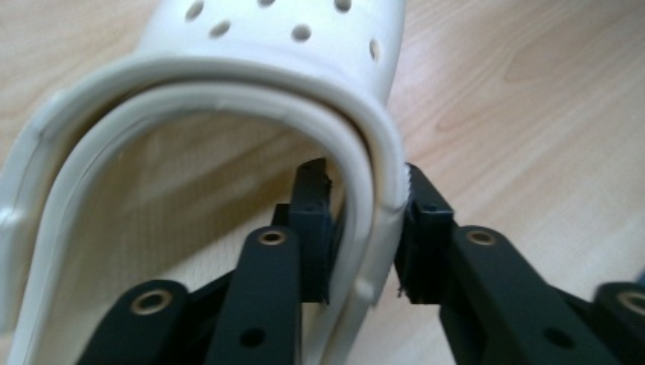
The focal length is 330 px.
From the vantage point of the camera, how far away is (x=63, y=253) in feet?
0.284

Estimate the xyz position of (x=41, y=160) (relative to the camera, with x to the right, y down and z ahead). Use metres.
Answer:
(-0.069, -0.005, 0.080)

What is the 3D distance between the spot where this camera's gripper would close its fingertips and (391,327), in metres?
0.079

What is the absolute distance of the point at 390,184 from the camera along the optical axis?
82mm

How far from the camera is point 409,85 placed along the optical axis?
18.6cm

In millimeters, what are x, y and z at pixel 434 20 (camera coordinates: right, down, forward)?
(68, -99, 200)

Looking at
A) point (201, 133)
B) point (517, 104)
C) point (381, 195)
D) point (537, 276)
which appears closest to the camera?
point (537, 276)

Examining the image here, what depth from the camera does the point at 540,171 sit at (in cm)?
18.4

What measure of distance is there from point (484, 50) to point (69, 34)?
229 millimetres

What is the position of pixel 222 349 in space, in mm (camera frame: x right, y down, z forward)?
(-14, 24, 47)

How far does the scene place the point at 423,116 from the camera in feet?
0.597

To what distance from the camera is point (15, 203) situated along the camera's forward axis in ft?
0.254

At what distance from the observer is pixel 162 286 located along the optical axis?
0.062 m

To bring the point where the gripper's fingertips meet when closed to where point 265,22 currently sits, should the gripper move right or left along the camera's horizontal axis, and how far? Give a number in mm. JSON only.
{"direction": "left", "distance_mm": 25}

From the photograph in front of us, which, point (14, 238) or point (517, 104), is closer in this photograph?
point (14, 238)

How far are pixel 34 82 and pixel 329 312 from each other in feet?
0.574

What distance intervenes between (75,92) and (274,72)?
5.7 cm

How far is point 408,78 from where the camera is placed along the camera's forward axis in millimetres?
187

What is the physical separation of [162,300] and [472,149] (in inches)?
6.66

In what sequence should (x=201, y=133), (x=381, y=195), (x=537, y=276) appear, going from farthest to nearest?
(x=201, y=133), (x=381, y=195), (x=537, y=276)

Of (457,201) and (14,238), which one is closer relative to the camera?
(14,238)

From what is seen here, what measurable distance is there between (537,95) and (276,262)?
0.203 meters

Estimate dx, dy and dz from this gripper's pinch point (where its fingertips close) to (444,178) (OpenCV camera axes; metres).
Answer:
(0.055, -0.004, 0.063)

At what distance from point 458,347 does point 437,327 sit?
9.5 cm

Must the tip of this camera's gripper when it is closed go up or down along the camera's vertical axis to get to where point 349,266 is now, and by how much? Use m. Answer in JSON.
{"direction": "down", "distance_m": 0.021}

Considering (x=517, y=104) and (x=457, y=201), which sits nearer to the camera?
(x=457, y=201)

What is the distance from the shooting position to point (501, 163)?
18.2 cm
